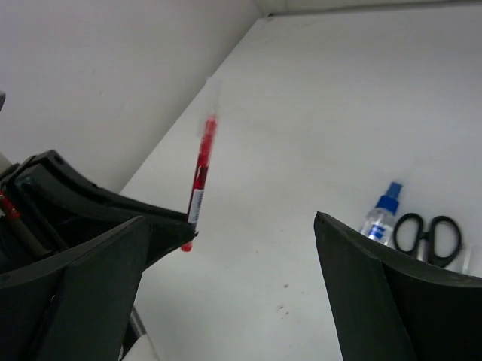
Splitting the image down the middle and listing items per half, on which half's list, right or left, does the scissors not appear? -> left
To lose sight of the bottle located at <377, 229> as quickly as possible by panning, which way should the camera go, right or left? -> left
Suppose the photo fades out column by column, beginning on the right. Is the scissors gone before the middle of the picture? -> yes
